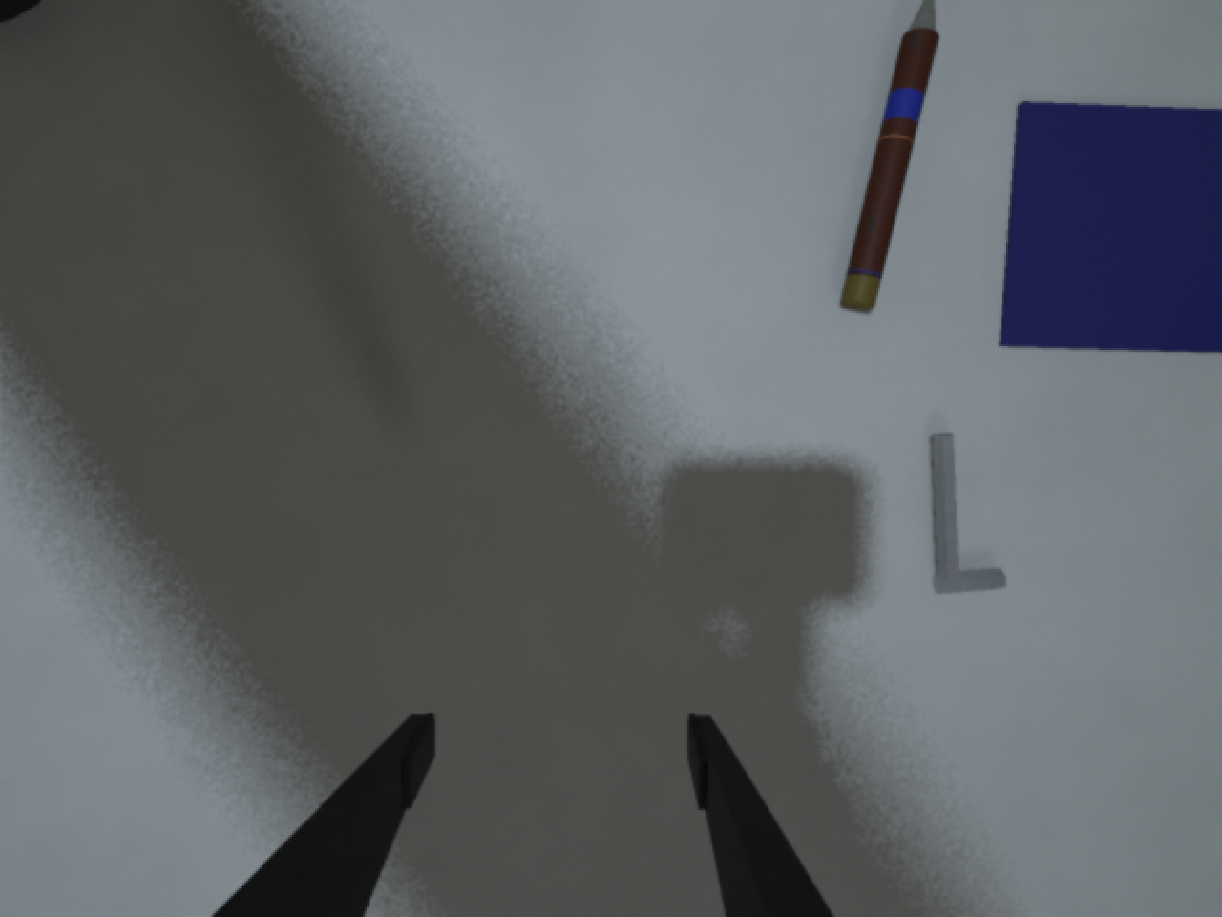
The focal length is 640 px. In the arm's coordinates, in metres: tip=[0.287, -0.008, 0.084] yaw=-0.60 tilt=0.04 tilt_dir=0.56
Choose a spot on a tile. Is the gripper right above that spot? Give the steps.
Tile: pixel (1114, 228)
Going straight down, the gripper lands at: (571, 641)
Gap right in the picture ≈ 0.165 m
Gap up in the picture ≈ 0.130 m
Picture right, in the arm's axes = (cos(yaw), sin(yaw)) = (cos(-0.60), sin(-0.60)) = (0.825, -0.565)
Picture up, in the arm's axes = (-sin(yaw), cos(yaw)) = (0.565, 0.825)
Move = gap right × picture right + gap up × picture up = 0.165 × (0.825, -0.565) + 0.130 × (0.565, 0.825) = (0.210, 0.014) m
New position = tip + move = (0.287, -0.008) + (0.210, 0.014) = (0.497, 0.006) m
Distance to move = √(0.210² + 0.014²) = 0.210 m
Lined up (within 0.02 m)? 0.210 ≥ 0.02, so no
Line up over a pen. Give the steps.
Pen: pixel (890, 161)
Going straight down, the gripper lands at: (571, 641)
Gap right in the picture ≈ 0.092 m
Gap up in the picture ≈ 0.145 m
Picture right, in the arm's axes = (cos(yaw), sin(yaw)) = (cos(-0.60), sin(-0.60)) = (0.825, -0.565)
Picture up, in the arm's axes = (-sin(yaw), cos(yaw)) = (0.565, 0.825)
Move = gap right × picture right + gap up × picture up = 0.092 × (0.825, -0.565) + 0.145 × (0.565, 0.825) = (0.158, 0.068) m
New position = tip + move = (0.287, -0.008) + (0.158, 0.068) = (0.445, 0.060) m
Distance to move = √(0.158² + 0.068²) = 0.172 m
Lined up before the move (within 0.02 m)? 0.172 ≥ 0.02, so no
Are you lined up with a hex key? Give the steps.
Hex key: pixel (948, 528)
Going straight down, the gripper lands at: (571, 641)
Gap right in the picture ≈ 0.116 m
Gap up in the picture ≈ 0.038 m
Picture right, in the arm's axes = (cos(yaw), sin(yaw)) = (cos(-0.60), sin(-0.60)) = (0.825, -0.565)
Picture up, in the arm's axes = (-sin(yaw), cos(yaw)) = (0.565, 0.825)
Move = gap right × picture right + gap up × picture up = 0.116 × (0.825, -0.565) + 0.038 × (0.565, 0.825) = (0.117, -0.034) m
New position = tip + move = (0.287, -0.008) + (0.117, -0.034) = (0.404, -0.042) m
Distance to move = √(0.117² + (-0.034)²) = 0.122 m
Lined up (within 0.02 m)? 0.122 ≥ 0.02, so no
